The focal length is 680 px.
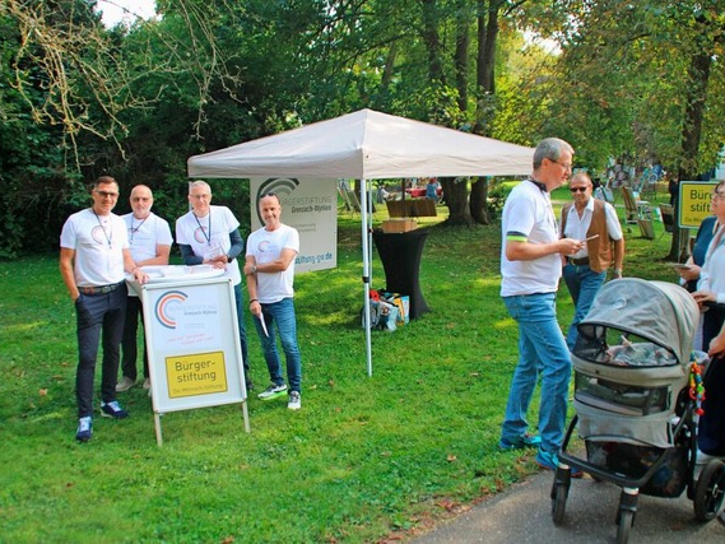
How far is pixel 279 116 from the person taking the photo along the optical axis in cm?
1635

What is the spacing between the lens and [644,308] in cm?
331

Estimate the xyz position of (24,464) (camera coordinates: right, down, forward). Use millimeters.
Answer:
(-2237, 1275, 4525)

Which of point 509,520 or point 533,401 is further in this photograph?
point 533,401

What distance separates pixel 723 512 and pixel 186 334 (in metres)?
3.65

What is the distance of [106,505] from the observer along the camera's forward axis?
3.93 meters

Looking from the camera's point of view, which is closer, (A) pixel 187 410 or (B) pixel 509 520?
(B) pixel 509 520

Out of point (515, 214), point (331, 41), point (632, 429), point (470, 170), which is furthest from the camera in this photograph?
point (331, 41)

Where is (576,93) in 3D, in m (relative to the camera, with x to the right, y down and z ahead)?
(3.26, -2.71, 10.25)

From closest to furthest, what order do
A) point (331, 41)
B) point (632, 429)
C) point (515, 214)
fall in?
point (632, 429) < point (515, 214) < point (331, 41)

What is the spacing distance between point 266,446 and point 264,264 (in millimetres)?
1460

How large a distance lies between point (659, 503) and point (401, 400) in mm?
2311

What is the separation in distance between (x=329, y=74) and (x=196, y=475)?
13.3m

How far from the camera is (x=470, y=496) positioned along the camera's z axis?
12.9ft

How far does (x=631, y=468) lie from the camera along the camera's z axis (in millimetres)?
3391

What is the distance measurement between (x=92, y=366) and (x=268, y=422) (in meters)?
1.37

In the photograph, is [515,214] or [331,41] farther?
[331,41]

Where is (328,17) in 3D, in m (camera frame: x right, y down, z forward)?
(-0.80, -5.96, 15.84)

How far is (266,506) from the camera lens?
386 cm

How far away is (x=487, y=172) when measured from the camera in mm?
7658

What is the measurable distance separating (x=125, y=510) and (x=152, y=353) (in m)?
1.33

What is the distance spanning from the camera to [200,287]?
5.09 meters

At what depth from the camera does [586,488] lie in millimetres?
3954
